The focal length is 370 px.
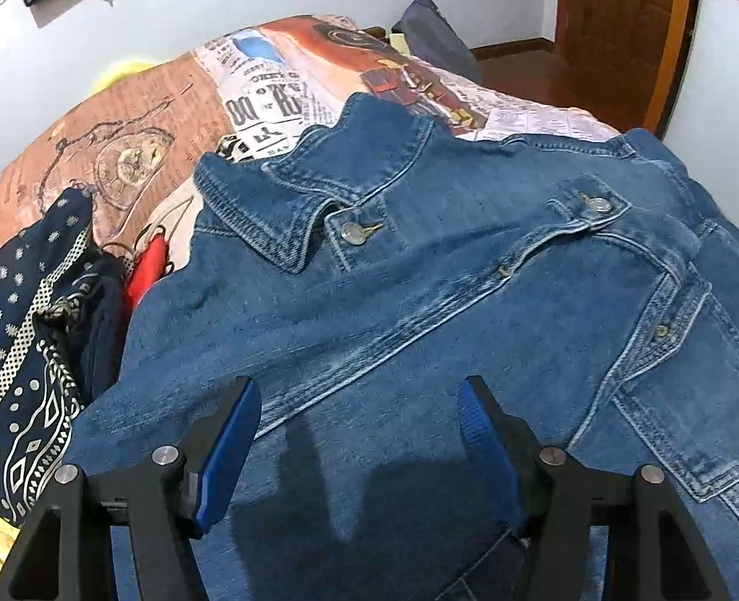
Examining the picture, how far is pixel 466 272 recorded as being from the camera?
201 millimetres

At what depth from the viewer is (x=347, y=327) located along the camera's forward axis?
179 mm

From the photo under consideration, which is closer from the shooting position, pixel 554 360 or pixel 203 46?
pixel 554 360

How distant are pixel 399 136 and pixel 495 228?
10.2cm

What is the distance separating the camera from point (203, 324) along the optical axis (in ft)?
0.623

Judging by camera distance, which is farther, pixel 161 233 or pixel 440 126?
pixel 161 233

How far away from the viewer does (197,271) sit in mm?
207

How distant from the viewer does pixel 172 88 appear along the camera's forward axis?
454mm

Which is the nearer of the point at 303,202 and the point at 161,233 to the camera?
the point at 303,202

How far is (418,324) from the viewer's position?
177mm

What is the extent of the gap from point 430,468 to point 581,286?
0.130 meters

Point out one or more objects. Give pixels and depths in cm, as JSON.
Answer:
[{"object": "bed", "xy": [132, 156], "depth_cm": 40.3}, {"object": "jacket", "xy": [448, 323], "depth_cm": 17.9}, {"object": "collar", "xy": [299, 192], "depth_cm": 23.0}]

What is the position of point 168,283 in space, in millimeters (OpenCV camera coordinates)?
(-122, -10, 199)

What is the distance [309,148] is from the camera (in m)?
0.256

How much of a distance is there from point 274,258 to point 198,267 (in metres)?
0.050

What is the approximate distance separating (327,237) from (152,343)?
0.392ft

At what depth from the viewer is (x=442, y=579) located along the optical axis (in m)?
0.114

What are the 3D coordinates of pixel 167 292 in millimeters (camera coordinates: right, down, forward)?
(-121, -4, 196)
